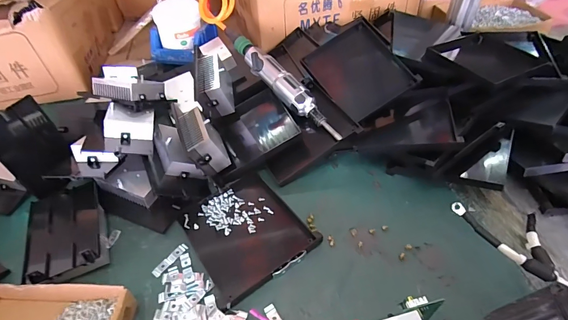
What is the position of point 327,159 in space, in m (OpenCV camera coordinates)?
(0.067, -0.001, 0.517)

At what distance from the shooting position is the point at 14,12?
1.740 feet

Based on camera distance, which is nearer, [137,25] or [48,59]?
[48,59]

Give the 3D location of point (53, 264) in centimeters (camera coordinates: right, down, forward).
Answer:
(-26.7, 12.1, 38.5)

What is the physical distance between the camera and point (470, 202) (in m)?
0.454

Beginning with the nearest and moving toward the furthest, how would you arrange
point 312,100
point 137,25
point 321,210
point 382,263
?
point 382,263 → point 321,210 → point 312,100 → point 137,25

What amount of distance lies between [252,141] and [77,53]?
1.214 ft

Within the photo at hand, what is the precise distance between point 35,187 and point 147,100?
19.4 centimetres

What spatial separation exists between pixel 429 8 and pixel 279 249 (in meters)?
0.749

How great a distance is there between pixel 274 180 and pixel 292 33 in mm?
340

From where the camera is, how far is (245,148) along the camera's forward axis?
0.605 metres

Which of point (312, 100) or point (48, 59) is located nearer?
point (312, 100)

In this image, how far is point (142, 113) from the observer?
1.602 feet

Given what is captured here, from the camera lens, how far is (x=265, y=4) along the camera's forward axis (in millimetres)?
622

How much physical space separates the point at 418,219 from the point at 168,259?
325mm

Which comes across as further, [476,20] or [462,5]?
[476,20]

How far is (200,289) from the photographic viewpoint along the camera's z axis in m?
0.381

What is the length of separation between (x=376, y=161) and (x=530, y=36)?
415mm

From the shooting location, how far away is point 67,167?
0.498 meters

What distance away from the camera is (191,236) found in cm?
43.0

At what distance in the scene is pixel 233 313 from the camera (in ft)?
1.183

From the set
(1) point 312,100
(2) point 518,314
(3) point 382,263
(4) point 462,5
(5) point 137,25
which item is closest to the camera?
(2) point 518,314

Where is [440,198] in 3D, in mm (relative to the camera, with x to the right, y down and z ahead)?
(217, 54, 460)
